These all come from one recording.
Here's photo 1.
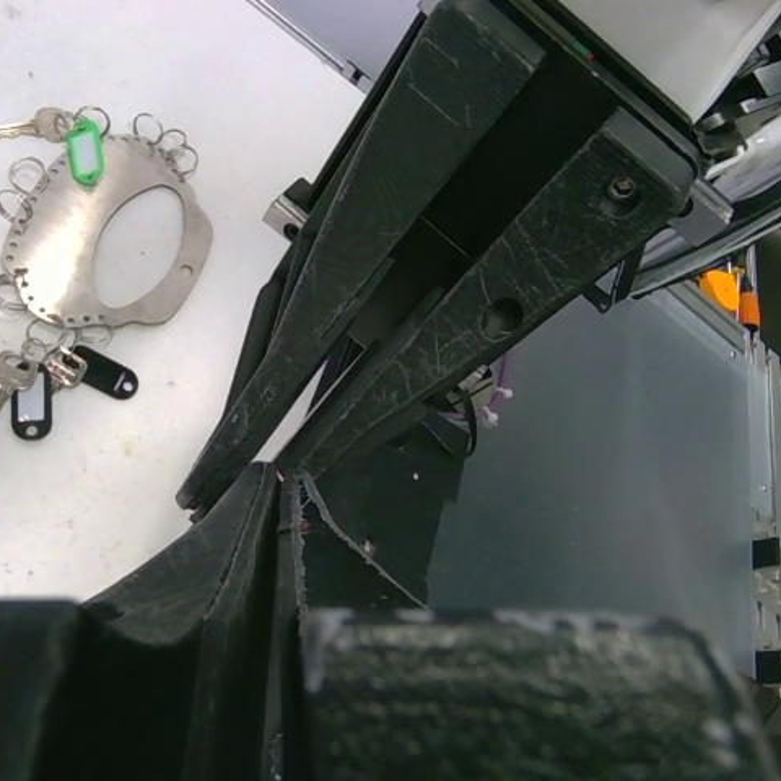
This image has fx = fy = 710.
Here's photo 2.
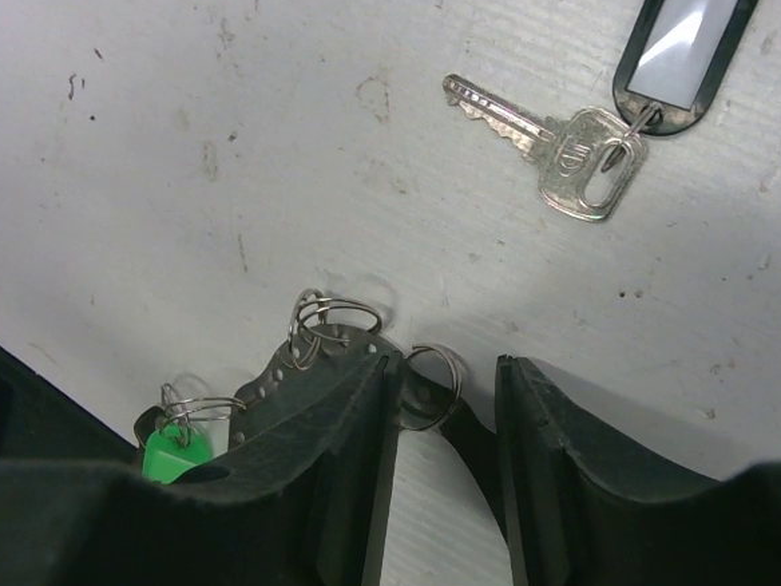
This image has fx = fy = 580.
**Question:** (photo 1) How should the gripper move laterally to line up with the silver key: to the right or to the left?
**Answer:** Left

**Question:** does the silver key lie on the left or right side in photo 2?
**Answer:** Right

